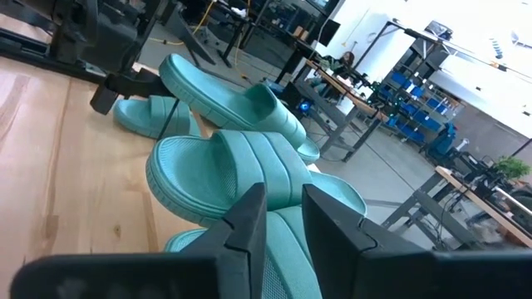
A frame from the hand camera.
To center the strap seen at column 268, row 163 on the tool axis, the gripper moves 0.7 cm left and 4.0 cm down.
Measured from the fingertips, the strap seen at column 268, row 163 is 12.7 cm away.
